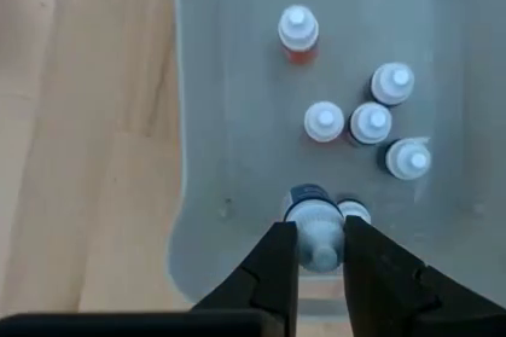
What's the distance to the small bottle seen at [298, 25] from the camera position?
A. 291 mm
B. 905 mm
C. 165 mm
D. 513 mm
C. 165 mm

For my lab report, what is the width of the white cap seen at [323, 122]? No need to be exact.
17 mm

